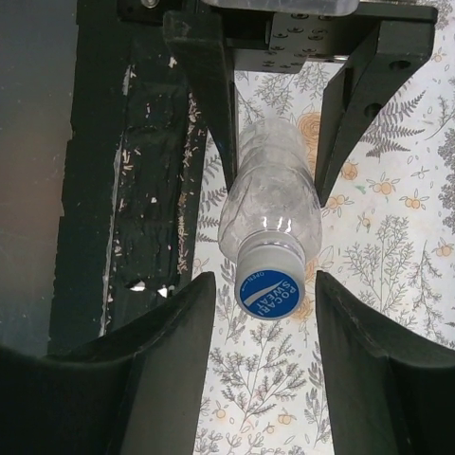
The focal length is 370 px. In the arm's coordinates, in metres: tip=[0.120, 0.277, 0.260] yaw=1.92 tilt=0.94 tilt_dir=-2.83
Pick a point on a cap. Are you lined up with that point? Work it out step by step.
Cap: pixel (269, 282)
Going straight down, the gripper lands at: (265, 279)
Gap right in the image ≈ 0.002 m
Gap up in the image ≈ -0.002 m
Image right, in the arm's axes = (cos(yaw), sin(yaw)) = (cos(1.92), sin(1.92)) = (-0.342, 0.940)
Image up, in the arm's axes = (-sin(yaw), cos(yaw)) = (-0.940, -0.342)
Move = gap right * image right + gap up * image up = 0.002 * (-0.342, 0.940) + (-0.002) * (-0.940, -0.342) = (0.001, 0.003) m
New position = tip + move = (0.120, 0.277) + (0.001, 0.003) = (0.121, 0.280) m
Length of the move = sqrt(0.001^2 + 0.003^2) = 0.003 m
Lined up (within 0.02 m)? 0.003 < 0.02, so yes
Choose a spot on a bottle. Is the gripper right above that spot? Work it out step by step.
Bottle: pixel (269, 232)
Going straight down, the gripper lands at: (265, 279)
Gap right in the image ≈ 0.002 m
Gap up in the image ≈ 0.020 m
Image right, in the arm's axes = (cos(yaw), sin(yaw)) = (cos(1.92), sin(1.92)) = (-0.342, 0.940)
Image up, in the arm's axes = (-sin(yaw), cos(yaw)) = (-0.940, -0.342)
Move = gap right * image right + gap up * image up = 0.002 * (-0.342, 0.940) + 0.020 * (-0.940, -0.342) = (-0.019, -0.005) m
New position = tip + move = (0.120, 0.277) + (-0.019, -0.005) = (0.101, 0.272) m
Length of the move = sqrt((-0.019)^2 + (-0.005)^2) = 0.01965 m
Lined up (within 0.02 m)? 0.01965 < 0.02, so yes
